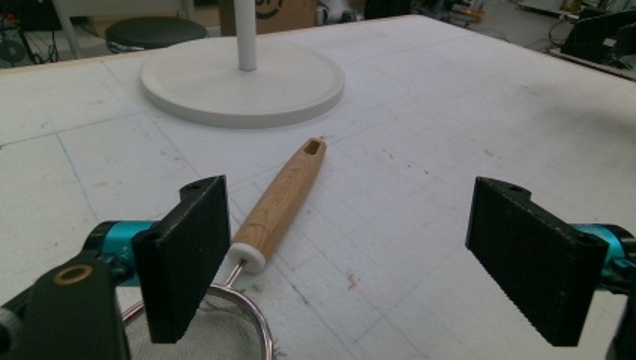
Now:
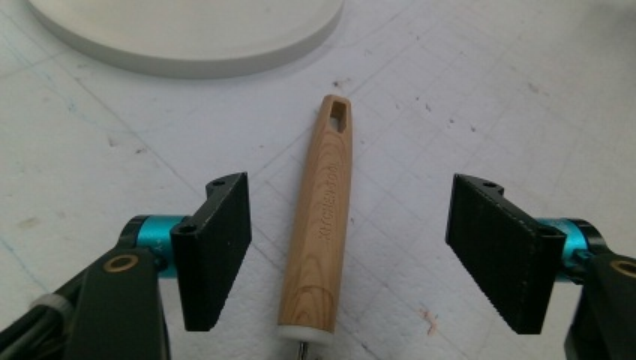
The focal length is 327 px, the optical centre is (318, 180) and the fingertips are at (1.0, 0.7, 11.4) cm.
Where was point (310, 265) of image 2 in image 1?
[260, 214]
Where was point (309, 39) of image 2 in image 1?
[306, 110]
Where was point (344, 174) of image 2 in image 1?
[304, 176]
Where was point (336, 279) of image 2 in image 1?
[279, 232]
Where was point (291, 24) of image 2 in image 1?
[296, 101]
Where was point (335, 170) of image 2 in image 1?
[297, 171]
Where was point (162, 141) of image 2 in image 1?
[193, 155]
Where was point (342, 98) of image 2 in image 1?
[320, 140]
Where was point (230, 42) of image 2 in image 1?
[251, 107]
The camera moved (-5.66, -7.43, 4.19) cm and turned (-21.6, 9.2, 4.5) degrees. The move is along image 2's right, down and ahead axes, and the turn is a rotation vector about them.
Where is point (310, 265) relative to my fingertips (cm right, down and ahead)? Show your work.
In image 1: (260, 214)
Lens distortion: small
Corrected for the turn = (260, 214) rotated by (21.6, -9.2, -4.5) degrees = (198, 94)
Shift in y = 94 - 265 = -171 px
Pixels from centre = 94 - 180 = -86 px
Depth = (focal length · move down - pixels from centre · move ahead) / shift = (327 · (-7.43) - (-86) · 4.19) / (-171) = (-2429.61 - (-360.34)) / (-171) = -2069.27 / (-171) = 12.1 cm
Right of the camera = (x - centre x) · depth / focal length = (310 - 318) · 12.1 / 327 = -0.3 cm
Down from the camera = (y - centre y) · depth / focal length = (265 - 180) · 12.1 / 327 = 3.1 cm
Offset = (right, down, depth) - fingertips = (-0.3, 3.1, 12.1) - (1.0, 0.7, 11.4) = (-1.3, 2.4, 0.7) cm
Is that point where the fingertips would close? no
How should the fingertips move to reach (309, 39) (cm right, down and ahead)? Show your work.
In image 1: (306, 110)
Lens distortion: small
Corrected for the turn = (306, 110) rotated by (21.6, -9.2, -4.5) degrees = (233, -38)
Shift in y = -38 - 39 = -77 px
Pixels from centre = -38 - 180 = -218 px
Depth = (focal length · move down - pixels from centre · move ahead) / shift = (327 · (-7.43) - (-218) · 4.19) / (-77) = (-2429.61 - (-913.42)) / (-77) = -1516.19 / (-77) = 19.7 cm
Right of the camera = (x - centre x) · depth / focal length = (309 - 318) · 19.7 / 327 = -0.5 cm
Down from the camera = (y - centre y) · depth / focal length = (39 - 180) · 19.7 / 327 = -8.5 cm
Offset = (right, down, depth) - fingertips = (-0.5, -8.5, 19.7) - (1.0, 0.7, 11.4) = (-1.5, -9.2, 8.3) cm
Is that point where the fingertips would close? no
